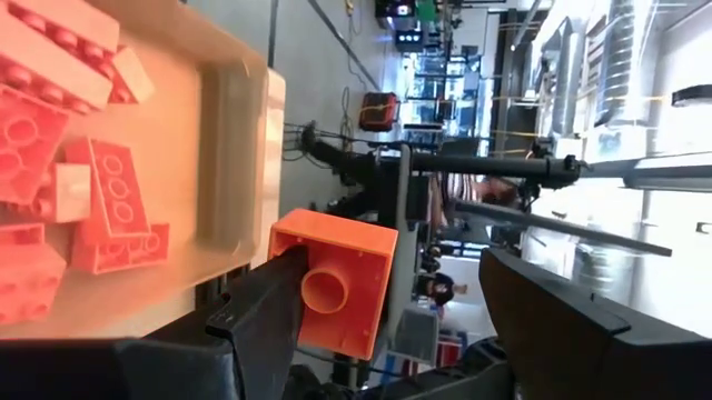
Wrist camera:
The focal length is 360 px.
Input: Determine how far the end effector tips are from the orange-red block at (33, 121). Reply in plain English.
Output: About 17.9 cm from the orange-red block at (33, 121).
Input: How far are the gripper fingertips from the small orange block at (33, 265)? Reply in plain English.
Output: Approximately 17.4 cm.
